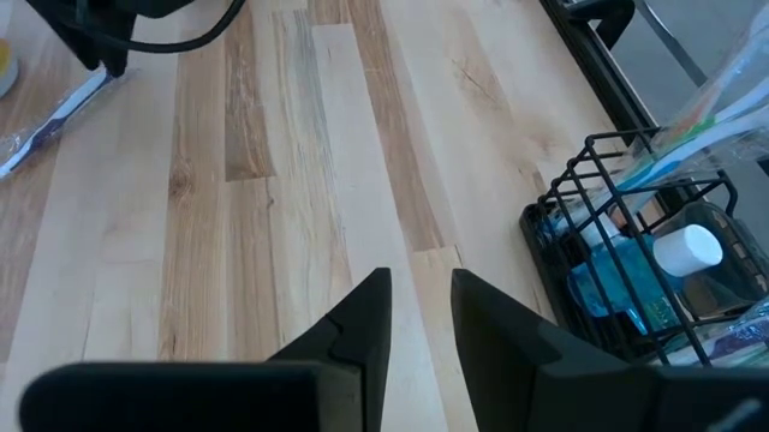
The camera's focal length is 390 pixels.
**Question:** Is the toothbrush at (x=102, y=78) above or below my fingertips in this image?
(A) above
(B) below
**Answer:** A

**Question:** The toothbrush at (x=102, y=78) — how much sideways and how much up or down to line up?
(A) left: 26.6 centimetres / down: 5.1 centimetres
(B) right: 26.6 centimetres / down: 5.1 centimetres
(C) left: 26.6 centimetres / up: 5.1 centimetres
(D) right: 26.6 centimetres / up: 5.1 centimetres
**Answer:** C

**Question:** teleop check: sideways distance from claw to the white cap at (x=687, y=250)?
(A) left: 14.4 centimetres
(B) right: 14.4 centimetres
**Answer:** B

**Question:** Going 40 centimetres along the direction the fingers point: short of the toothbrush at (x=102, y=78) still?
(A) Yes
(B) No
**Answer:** B

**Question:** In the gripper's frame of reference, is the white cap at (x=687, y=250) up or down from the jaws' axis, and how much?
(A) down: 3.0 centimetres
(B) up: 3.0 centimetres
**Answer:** A

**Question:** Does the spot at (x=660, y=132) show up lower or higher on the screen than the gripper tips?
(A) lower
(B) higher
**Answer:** B

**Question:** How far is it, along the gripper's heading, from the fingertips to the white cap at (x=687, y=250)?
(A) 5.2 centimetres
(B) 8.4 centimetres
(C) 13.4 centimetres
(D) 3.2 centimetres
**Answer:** B

